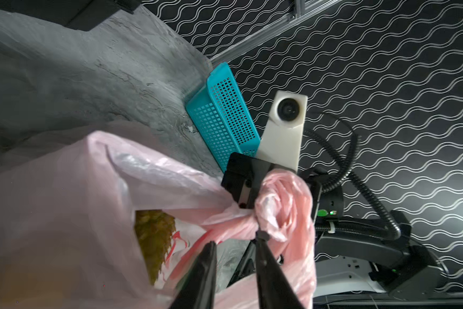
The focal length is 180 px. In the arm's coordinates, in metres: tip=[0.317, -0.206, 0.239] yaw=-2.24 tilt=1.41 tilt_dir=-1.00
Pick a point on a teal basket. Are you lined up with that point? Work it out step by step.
Teal basket: at (217, 109)
Going straight down, the gripper lands at: (26, 284)
Error right in the image ≈ 0.119 m
Error up in the image ≈ 0.346 m
Image right, in the arm's axes = (cos(yaw), sin(yaw)) = (cos(-2.24), sin(-2.24)) = (-0.620, -0.784)
Image up, in the arm's axes = (-sin(yaw), cos(yaw)) = (0.784, -0.620)
Move = error right * image right + error up * image up = 0.119 * (-0.620, -0.784) + 0.346 * (0.784, -0.620) = (0.197, -0.308) m
Target = tip + move = (0.317, -0.206) + (0.197, -0.308) = (0.514, -0.514) m
Distance to move = sqrt(0.197^2 + (-0.308)^2) = 0.366 m
Lined up (within 0.02 m)? 0.366 >= 0.02, so no
